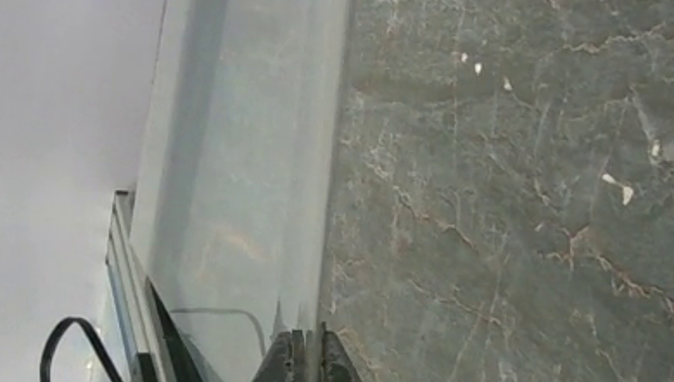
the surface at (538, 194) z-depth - 6.7 in
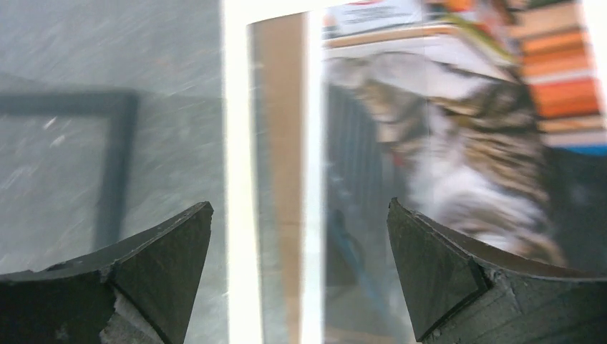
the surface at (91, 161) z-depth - 11.8 in
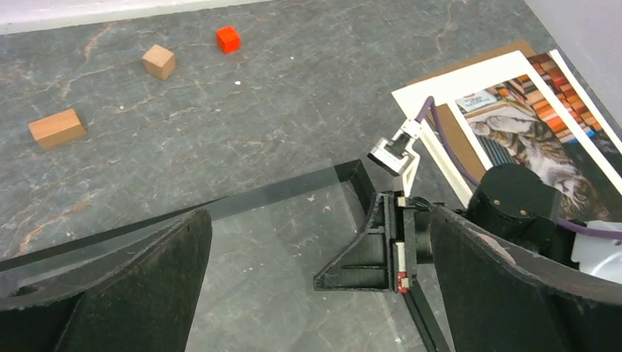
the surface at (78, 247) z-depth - 16.6 in
